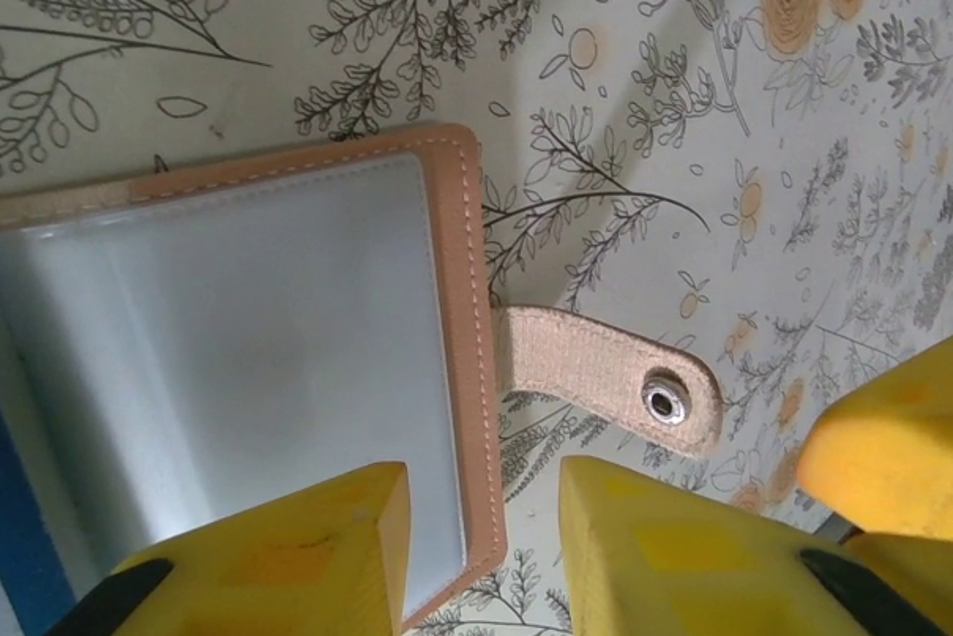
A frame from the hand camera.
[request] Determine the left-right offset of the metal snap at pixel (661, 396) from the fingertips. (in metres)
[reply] Right: 0.034 metres.
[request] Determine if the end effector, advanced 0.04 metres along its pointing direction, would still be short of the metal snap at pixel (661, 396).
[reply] No.
